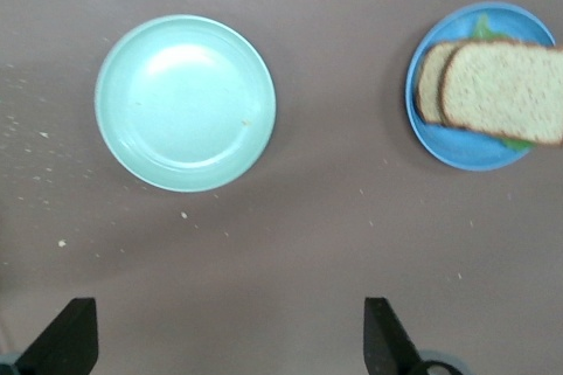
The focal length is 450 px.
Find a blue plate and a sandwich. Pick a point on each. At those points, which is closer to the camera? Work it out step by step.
Blue plate: at (467, 155), depth ≈ 56.1 cm
Sandwich: at (509, 91), depth ≈ 49.8 cm
Compare the depths: 49.8 < 56.1
Closer to the camera: sandwich
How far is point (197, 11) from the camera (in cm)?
51.1
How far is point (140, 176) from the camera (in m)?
0.52
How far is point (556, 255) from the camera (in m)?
0.61
